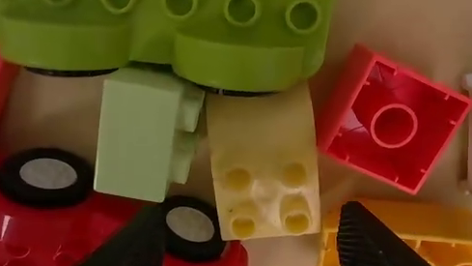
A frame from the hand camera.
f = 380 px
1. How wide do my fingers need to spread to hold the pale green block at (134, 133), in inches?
I'd say 1.1in.
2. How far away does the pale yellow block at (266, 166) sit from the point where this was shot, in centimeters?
Its depth is about 11.8cm.
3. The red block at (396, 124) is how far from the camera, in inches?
Roughly 4.6in from the viewpoint.
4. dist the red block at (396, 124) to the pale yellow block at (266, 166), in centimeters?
Around 4.2cm, point to point.
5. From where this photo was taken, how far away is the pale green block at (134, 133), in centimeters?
Approximately 10.6cm.
